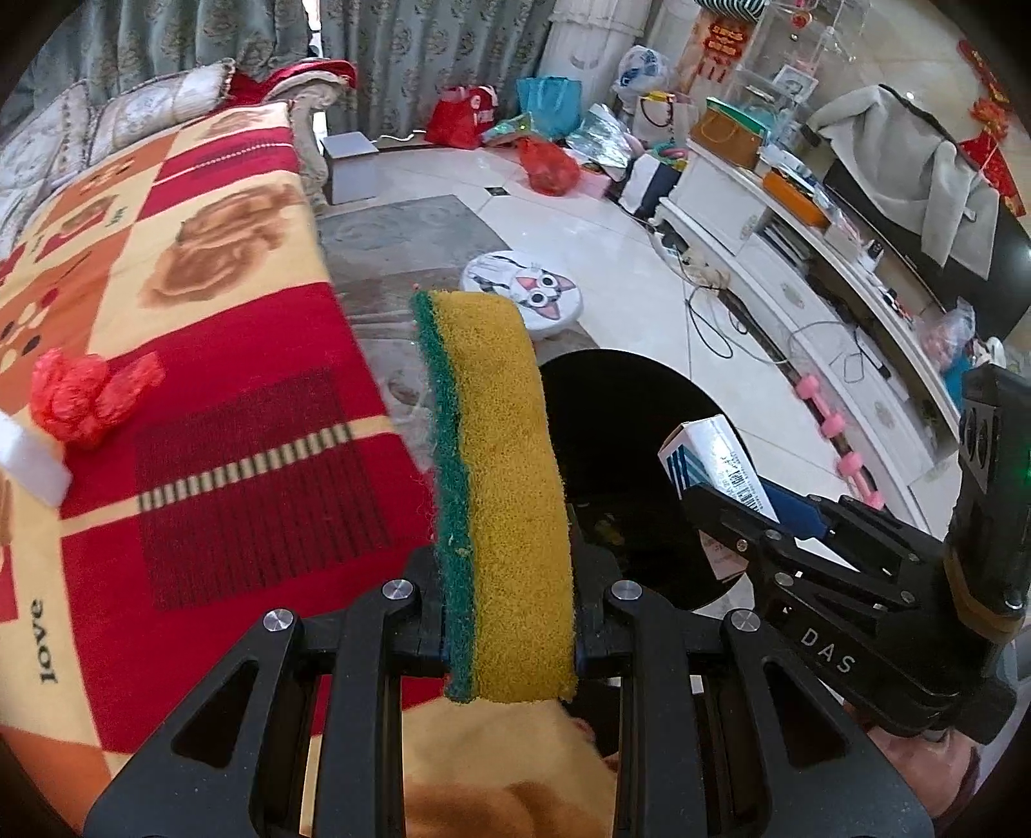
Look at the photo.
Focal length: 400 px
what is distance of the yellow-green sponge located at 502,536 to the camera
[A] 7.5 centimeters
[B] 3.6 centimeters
A
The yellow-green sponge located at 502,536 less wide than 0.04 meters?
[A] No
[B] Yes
B
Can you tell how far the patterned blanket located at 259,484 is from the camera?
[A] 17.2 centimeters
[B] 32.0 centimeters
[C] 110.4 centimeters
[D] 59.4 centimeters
A
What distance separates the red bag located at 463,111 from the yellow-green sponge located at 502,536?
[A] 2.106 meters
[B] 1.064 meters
A
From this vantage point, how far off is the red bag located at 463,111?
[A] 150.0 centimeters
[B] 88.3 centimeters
A
